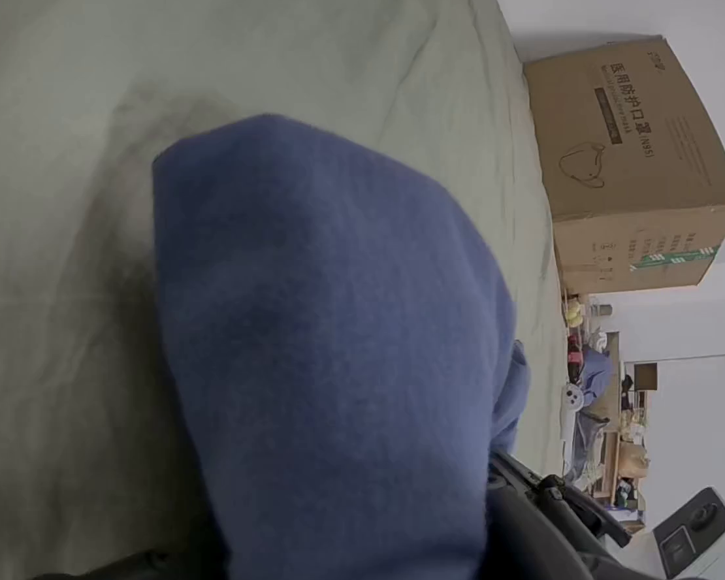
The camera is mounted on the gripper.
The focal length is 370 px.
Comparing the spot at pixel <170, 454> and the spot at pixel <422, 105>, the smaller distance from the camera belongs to the spot at pixel <170, 454>.
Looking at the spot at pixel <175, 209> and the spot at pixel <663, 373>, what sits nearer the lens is the spot at pixel <175, 209>.
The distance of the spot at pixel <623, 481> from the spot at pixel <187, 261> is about 143.7 in.
